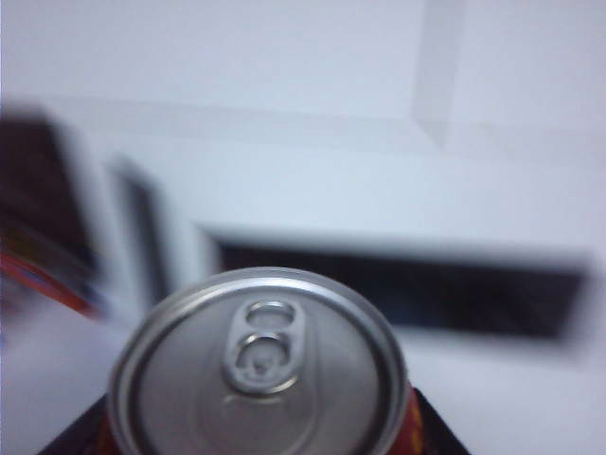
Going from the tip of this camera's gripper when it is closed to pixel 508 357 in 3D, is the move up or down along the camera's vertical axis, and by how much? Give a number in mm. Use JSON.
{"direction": "down", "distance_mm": 55}

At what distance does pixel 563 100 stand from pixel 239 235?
19.1cm

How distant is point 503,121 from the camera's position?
221mm

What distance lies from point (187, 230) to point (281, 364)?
7.94 inches

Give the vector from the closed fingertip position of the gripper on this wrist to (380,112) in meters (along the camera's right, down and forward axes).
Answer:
(0.046, -0.096, 0.128)

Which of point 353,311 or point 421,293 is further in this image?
point 421,293

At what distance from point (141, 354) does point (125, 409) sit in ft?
0.034

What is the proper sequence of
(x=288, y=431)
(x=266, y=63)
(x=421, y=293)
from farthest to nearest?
(x=421, y=293)
(x=266, y=63)
(x=288, y=431)

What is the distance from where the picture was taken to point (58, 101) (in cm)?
23.4

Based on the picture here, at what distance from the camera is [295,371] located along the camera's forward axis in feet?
0.267

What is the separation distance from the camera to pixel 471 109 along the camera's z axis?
0.219 m

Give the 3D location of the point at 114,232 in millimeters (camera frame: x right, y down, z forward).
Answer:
(-124, 4, 276)

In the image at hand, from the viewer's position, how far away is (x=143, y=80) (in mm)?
224

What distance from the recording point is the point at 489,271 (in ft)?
0.880

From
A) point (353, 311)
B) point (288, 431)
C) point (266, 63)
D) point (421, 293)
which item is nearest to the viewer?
point (288, 431)

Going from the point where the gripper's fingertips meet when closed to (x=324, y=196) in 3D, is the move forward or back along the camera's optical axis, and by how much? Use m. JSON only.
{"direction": "forward", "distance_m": 0.155}

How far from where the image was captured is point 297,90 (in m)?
0.221

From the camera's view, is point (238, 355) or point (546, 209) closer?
point (238, 355)

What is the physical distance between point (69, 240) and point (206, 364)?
0.242 meters

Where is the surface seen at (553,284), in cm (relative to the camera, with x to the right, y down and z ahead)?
(15.2, 3.6, 26.9)

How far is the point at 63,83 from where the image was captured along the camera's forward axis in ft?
0.748

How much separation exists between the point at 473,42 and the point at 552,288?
160mm

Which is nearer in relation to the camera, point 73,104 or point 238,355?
point 238,355

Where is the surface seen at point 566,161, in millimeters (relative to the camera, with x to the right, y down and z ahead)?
(136, -34, 228)

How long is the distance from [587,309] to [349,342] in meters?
0.254

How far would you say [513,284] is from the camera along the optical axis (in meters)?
0.272

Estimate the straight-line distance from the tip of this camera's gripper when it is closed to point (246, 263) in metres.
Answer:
0.188
